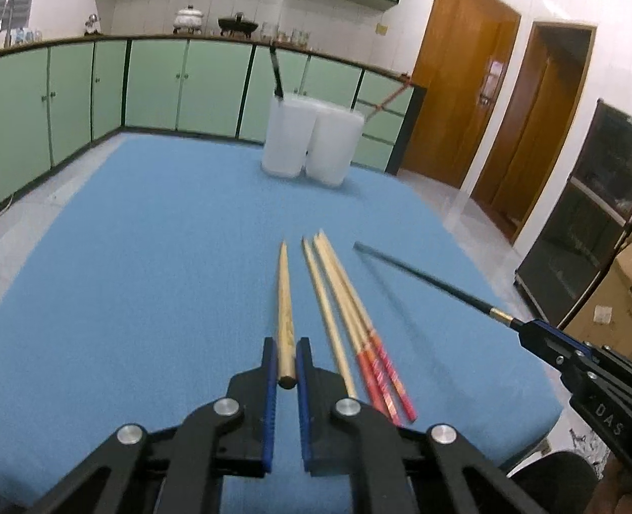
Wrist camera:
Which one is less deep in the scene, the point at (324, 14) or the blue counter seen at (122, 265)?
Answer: the blue counter seen at (122, 265)
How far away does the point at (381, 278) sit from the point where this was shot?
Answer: 33.6 centimetres
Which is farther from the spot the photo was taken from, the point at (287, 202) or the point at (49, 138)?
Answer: the point at (49, 138)
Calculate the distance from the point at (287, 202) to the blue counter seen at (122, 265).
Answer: 23.5 centimetres
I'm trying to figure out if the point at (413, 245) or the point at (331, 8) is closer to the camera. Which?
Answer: the point at (413, 245)
